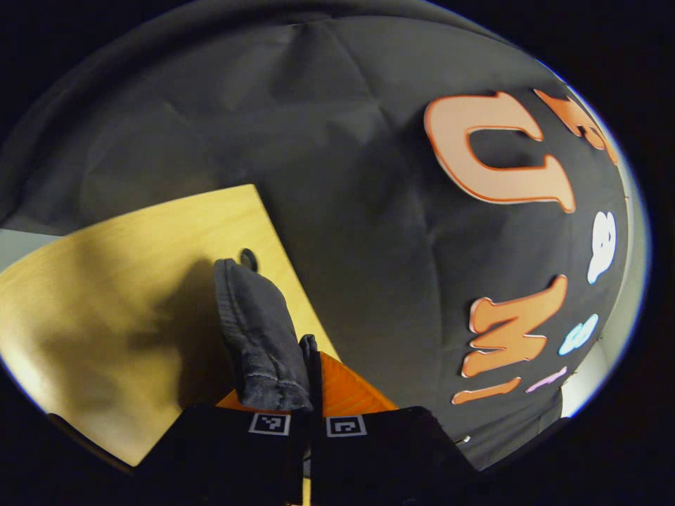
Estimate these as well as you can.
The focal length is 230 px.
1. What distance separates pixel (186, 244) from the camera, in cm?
26.8 centimeters
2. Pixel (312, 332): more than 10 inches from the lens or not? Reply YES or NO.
YES
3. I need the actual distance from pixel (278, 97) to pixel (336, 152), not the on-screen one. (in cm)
20.4 centimeters
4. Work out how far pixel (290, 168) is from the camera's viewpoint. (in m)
0.488 meters
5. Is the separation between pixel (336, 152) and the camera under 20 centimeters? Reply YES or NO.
NO
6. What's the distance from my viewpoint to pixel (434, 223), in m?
0.442 meters
